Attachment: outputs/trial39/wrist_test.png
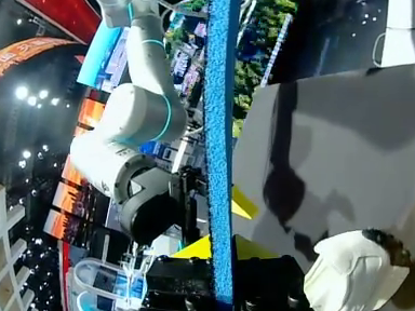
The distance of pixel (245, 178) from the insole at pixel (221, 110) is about 71 centimeters.
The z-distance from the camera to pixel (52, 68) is 377 centimeters.
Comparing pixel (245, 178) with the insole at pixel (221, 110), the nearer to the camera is the insole at pixel (221, 110).
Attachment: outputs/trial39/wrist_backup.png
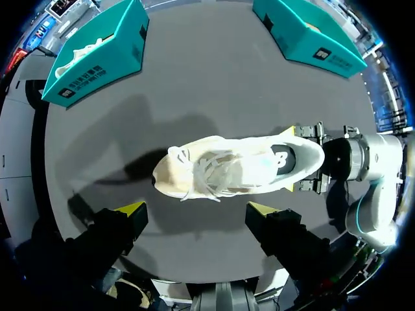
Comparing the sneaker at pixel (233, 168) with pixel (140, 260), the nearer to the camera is the sneaker at pixel (233, 168).
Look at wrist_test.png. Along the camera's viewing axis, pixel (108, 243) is 535 centimeters out.
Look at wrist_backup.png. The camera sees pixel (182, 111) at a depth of 28 centimeters.
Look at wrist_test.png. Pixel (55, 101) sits 443 centimeters from the camera.
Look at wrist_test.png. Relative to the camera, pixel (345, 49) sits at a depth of 148 centimeters.
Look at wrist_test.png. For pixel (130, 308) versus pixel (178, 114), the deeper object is pixel (130, 308).
